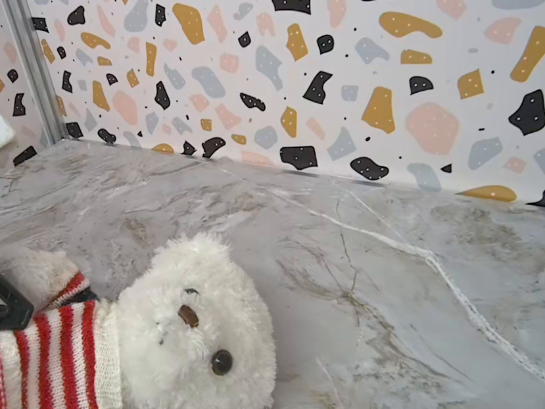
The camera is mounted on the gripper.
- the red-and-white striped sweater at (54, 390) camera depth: 238 mm.
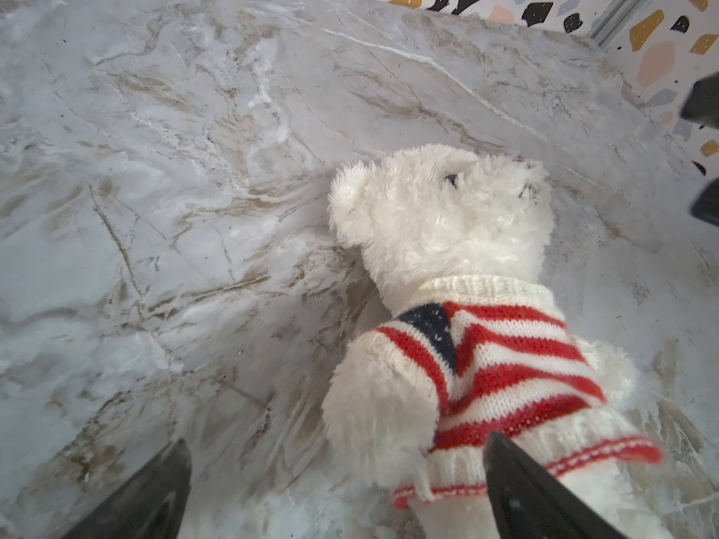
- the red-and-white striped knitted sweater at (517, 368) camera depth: 130 mm.
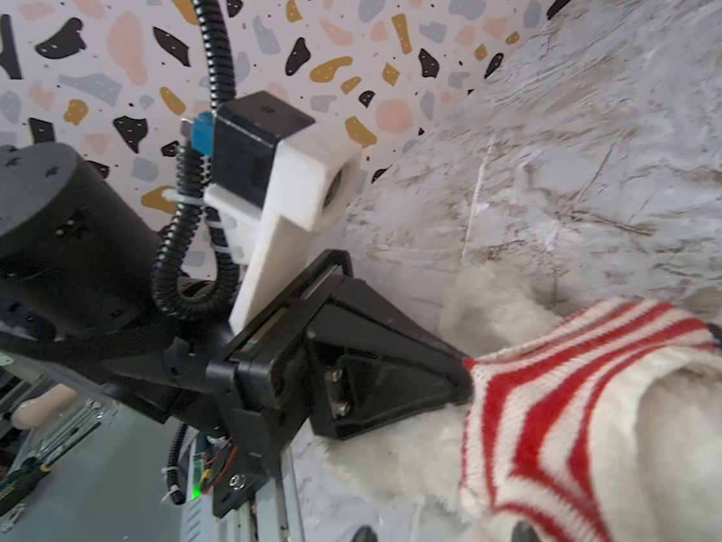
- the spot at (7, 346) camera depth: 230 mm.
